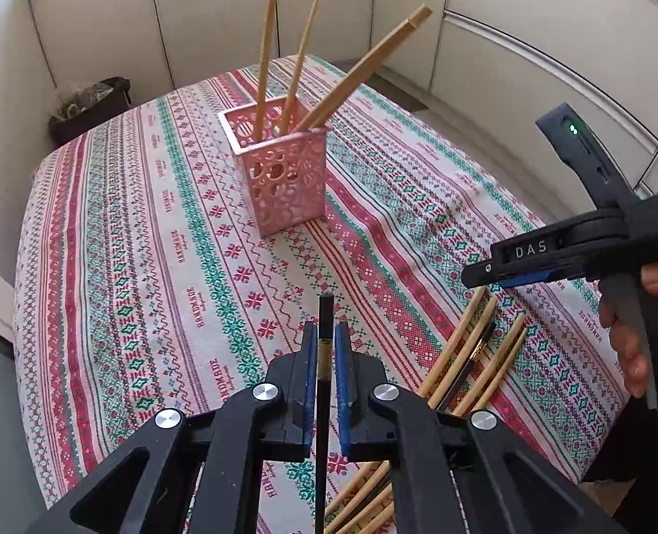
Camera distance of the black chopstick located at 326,306? Reply in plain English. It's roughly 10.5 cm from the lens.
Which would the camera see as farther away: pixel 353,485 or the pink perforated holder located at 285,177? Reply in plain English. Probably the pink perforated holder located at 285,177.
If you measured straight from pixel 503,134 to the pink perforated holder located at 285,177 with a ruler, what would you get? Reply in plain English. That's roughly 83.1 cm.
Is pixel 165,16 farther from the camera than pixel 135,393, or is it the other way around? Reply in plain English. Pixel 165,16 is the farther one.
How far is pixel 503,134 from me, looking through this camera? Reply in plain English. The camera is 76.6 cm from pixel 503,134.
in the picture how much farther away pixel 252,10 is than pixel 373,187
Reply in plain English. Estimated 43.5 cm.
Let me know the depth of pixel 378,129. Reply in plain English. Maybe 38.8 cm.
Measure the straight-line distance from pixel 252,10 to the black chopstick located at 326,306. Reply in plain English. I'd say 111.2 cm.
